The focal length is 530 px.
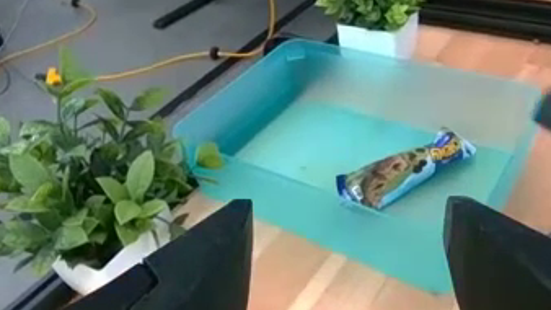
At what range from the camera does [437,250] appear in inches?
13.05

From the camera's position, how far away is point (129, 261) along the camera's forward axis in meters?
0.344

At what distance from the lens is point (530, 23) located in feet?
1.999

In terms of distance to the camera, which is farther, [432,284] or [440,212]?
[440,212]

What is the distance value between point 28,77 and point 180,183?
2680mm

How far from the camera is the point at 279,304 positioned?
377 millimetres

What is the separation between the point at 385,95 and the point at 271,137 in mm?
120

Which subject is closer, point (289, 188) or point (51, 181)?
point (51, 181)

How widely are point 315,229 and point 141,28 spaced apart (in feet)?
9.292

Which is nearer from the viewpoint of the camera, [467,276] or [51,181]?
[467,276]

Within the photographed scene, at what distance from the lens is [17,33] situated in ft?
10.518

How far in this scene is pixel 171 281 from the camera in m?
0.071

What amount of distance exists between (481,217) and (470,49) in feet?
1.864

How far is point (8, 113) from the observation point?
244.4 cm

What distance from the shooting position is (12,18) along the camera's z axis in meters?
3.419

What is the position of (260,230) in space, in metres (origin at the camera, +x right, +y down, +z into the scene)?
(-0.012, 0.061, 0.434)

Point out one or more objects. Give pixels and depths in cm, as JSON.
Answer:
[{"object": "teal tray", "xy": [297, 136], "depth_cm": 52.5}]

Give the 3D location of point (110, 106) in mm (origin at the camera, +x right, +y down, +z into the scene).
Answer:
(-108, -32, 348)
